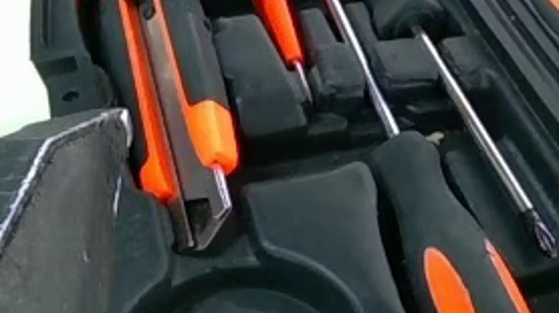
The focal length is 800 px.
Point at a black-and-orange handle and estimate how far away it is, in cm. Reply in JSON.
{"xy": [465, 293], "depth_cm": 18.6}
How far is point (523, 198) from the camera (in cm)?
21.5
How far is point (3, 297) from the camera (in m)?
0.061
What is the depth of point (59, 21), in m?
0.253
